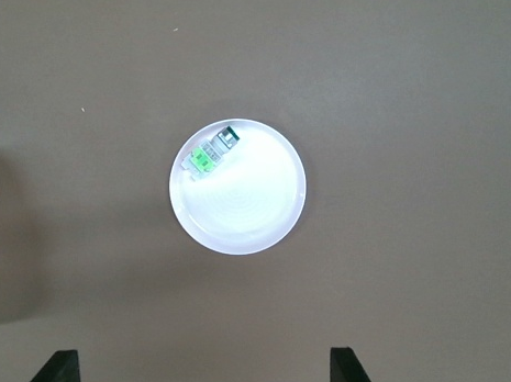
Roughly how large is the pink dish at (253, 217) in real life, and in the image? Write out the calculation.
Physical size ≈ 18.5 cm
Opposite edges: (169, 187), (306, 187)
Apparent size = 306 − 169 = 137 px
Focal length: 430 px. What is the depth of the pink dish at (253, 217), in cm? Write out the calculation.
Depth = focal length × physical size / apparent size = 430 × 18.5 / 137 = 58.1 cm
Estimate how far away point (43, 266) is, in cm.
61.8
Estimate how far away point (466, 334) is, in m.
0.603
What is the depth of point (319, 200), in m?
0.587
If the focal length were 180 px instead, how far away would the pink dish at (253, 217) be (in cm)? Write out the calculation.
Depth = focal length × physical size / apparent size = 180 × 18.5 / 137 = 24.3 cm
